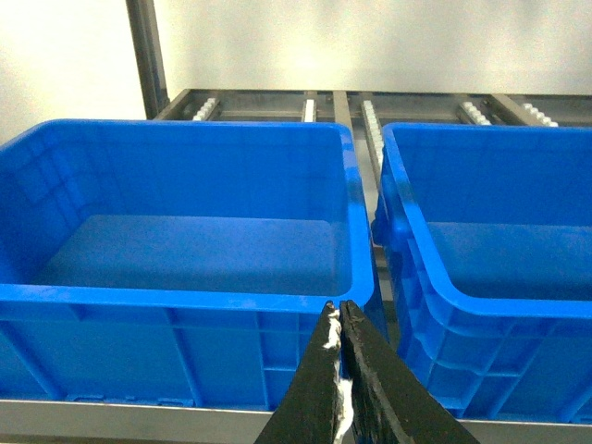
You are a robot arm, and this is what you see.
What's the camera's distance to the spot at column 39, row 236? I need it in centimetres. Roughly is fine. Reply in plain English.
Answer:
The spot at column 39, row 236 lies at roughly 50 centimetres from the camera.
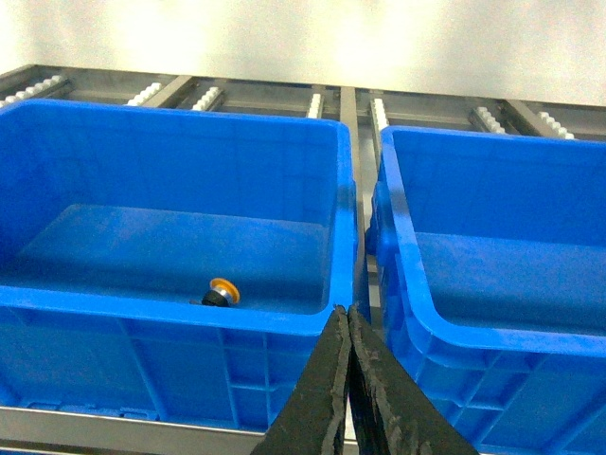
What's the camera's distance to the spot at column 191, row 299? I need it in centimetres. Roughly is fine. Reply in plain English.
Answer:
The spot at column 191, row 299 lies at roughly 46 centimetres from the camera.
